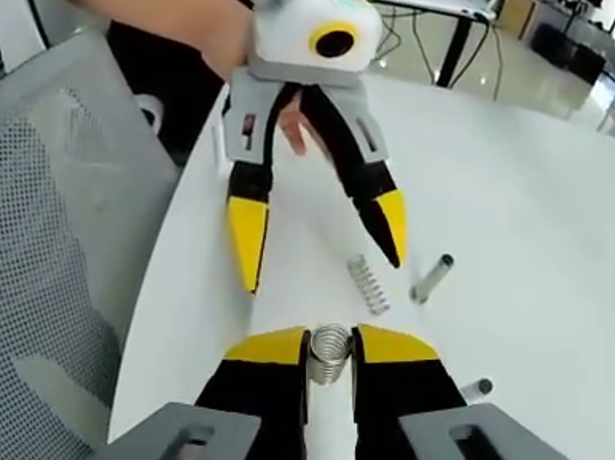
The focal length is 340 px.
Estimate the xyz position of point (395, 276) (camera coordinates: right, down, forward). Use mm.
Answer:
(77, 42, 288)

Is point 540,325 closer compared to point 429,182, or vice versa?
point 540,325

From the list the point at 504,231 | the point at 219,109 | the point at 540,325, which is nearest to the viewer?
the point at 540,325

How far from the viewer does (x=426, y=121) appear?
450mm

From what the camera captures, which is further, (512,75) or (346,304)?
(512,75)

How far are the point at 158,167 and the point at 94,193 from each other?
8.4cm

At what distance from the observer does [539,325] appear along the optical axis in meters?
0.26

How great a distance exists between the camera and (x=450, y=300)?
277 mm

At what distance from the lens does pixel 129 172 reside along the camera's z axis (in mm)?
270

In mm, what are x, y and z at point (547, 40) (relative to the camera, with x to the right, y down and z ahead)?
(3425, -2558, 3323)

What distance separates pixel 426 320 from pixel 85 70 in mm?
344

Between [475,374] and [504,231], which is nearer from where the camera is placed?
[475,374]

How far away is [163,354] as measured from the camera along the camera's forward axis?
0.728 ft

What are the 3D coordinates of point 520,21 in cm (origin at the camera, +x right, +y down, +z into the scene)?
(305.8, -286.7, 342.1)

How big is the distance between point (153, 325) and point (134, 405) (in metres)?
0.07

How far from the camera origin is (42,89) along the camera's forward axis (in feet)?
0.56

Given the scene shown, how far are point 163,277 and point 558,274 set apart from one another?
400mm

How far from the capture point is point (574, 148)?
48.3 centimetres

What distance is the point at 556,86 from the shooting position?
2901 mm

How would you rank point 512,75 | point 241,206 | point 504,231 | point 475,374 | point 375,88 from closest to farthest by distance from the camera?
1. point 241,206
2. point 475,374
3. point 504,231
4. point 375,88
5. point 512,75

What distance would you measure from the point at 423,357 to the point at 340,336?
0.04 m

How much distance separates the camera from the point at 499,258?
0.31 metres

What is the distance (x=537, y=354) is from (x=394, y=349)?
0.828 ft
